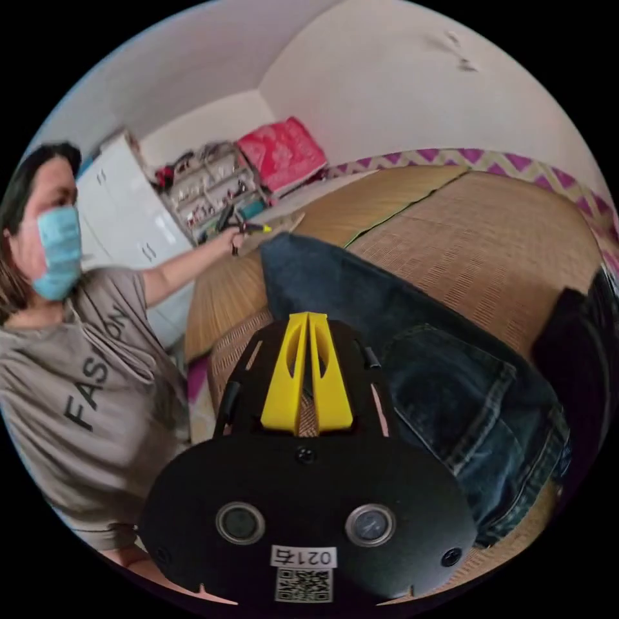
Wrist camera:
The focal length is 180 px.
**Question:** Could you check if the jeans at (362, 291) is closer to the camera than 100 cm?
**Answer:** Yep

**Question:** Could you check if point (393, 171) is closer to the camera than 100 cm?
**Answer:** Nope

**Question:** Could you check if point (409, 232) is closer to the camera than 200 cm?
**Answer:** Yep

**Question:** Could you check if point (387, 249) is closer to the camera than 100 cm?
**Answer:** Yep

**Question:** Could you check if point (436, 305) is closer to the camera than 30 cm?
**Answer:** Nope

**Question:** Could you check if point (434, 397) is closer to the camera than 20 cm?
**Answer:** Nope

